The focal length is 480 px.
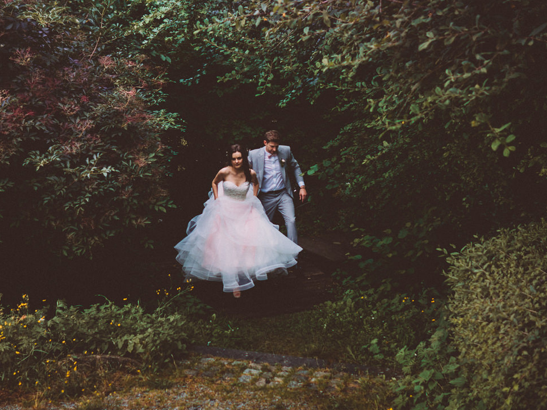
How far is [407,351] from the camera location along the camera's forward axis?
14.1 ft

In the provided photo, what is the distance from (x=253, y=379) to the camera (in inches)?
172

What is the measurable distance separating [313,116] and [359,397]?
667cm

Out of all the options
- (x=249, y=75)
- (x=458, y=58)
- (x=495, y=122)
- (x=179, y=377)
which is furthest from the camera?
(x=249, y=75)

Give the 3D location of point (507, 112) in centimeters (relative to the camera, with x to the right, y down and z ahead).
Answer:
(159, -63, 336)

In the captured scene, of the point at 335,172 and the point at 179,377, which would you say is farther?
the point at 335,172

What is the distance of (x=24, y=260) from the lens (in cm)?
515

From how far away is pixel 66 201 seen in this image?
484 centimetres

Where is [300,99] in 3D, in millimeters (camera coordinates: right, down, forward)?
(534, -2092, 9588)

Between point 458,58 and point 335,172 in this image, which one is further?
point 335,172

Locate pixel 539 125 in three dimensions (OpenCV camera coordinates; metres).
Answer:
(1.78, -0.53, 3.33)

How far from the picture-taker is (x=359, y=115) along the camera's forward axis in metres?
7.52

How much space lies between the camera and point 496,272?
10.7 ft

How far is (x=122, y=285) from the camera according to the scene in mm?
5759

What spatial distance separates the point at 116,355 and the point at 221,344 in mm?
1194

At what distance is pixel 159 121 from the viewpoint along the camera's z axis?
231 inches

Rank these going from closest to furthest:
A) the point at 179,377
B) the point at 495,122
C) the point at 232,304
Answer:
the point at 495,122
the point at 179,377
the point at 232,304

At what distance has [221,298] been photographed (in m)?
6.48

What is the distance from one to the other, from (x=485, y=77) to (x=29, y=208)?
4302 mm

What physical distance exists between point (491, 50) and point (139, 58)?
14.7ft

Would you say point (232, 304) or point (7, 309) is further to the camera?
point (232, 304)

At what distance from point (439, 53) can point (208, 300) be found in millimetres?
4553

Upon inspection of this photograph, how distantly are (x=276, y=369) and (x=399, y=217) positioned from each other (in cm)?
249
